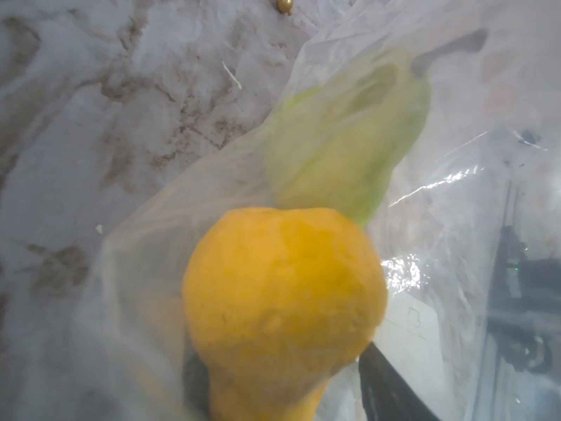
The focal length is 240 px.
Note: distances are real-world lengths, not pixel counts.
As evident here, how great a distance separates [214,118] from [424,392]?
233mm

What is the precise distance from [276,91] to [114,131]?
10.4 centimetres

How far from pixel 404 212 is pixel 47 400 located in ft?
0.807

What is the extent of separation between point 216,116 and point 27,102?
7.5cm

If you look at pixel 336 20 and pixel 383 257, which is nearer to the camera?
pixel 383 257

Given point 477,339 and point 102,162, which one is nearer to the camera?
point 102,162

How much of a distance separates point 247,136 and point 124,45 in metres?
0.070

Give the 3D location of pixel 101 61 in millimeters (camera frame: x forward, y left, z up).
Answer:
(114, 83, 64)

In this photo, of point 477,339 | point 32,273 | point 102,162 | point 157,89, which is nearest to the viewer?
point 32,273

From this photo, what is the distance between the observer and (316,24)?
0.222 meters

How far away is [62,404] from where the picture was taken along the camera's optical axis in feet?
0.255

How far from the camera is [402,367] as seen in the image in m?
0.165

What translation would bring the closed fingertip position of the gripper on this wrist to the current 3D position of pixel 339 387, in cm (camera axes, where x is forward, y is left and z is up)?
(4.0, -3.1, -4.3)

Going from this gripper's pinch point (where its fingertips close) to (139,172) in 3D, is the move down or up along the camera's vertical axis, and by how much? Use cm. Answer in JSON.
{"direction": "up", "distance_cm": 7.0}

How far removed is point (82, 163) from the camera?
3.91 inches

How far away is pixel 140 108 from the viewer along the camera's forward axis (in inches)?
4.63

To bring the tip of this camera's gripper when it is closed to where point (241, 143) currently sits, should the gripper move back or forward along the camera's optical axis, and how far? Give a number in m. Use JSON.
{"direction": "forward", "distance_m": 0.047}

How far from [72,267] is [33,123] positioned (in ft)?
0.178

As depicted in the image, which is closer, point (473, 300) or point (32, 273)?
point (32, 273)

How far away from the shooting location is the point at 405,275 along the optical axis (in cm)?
19.6

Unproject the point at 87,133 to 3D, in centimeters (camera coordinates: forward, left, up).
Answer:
(10.3, 8.1, 3.0)

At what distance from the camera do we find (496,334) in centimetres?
25.7

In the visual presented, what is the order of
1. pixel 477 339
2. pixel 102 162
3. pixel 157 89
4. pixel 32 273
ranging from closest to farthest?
pixel 32 273 → pixel 102 162 → pixel 157 89 → pixel 477 339

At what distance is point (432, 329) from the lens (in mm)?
196

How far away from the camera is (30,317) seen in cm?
8.0

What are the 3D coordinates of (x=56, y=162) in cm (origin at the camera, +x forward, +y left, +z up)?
(9.5, 8.7, 1.7)

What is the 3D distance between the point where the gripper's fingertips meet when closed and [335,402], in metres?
0.066
